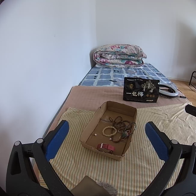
Is the shallow cardboard tray seen at (89, 125) or is the black snack pouch seen at (141, 90) the farther one from the camera?
The black snack pouch
Let me know the depth of point (79, 17).
63.7 centimetres
I'm wondering how far the shallow cardboard tray seen at (89, 125) is from the striped cloth seen at (158, 120).
35.3 centimetres
Quick one: depth of the folded floral quilt seen at (119, 55)?
114.7 centimetres
Is the distance from the camera to the striped cloth seen at (158, 120) smaller than the distance from the camera to point (106, 157)? Write 1 for yes and 0 for no.
0
how far is it the folded floral quilt seen at (119, 55) to the black snack pouch seen at (141, 90)
80.8 centimetres
Tell me how far into the scene point (76, 68) sits, measured from the camera.
80.0 centimetres
Which is farther from the spot the photo was taken from, the red watch strap seen at (105, 147) or point (55, 96)?
Point (55, 96)
